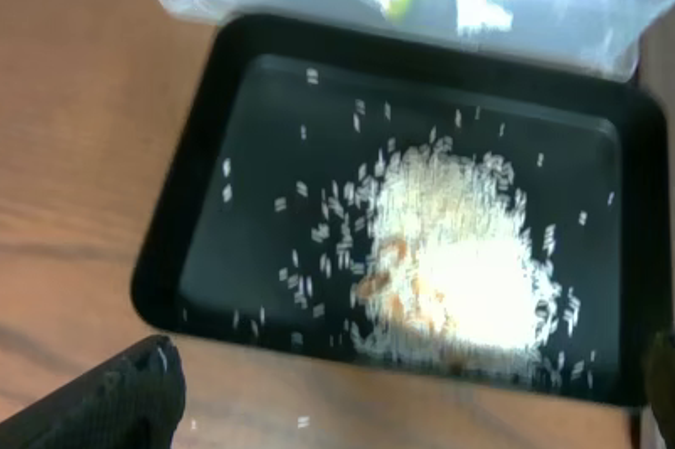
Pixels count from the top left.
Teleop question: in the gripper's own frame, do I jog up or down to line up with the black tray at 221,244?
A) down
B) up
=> A
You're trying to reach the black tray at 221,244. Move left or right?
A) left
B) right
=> A
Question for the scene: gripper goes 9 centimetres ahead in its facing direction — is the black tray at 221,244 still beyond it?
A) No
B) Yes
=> B
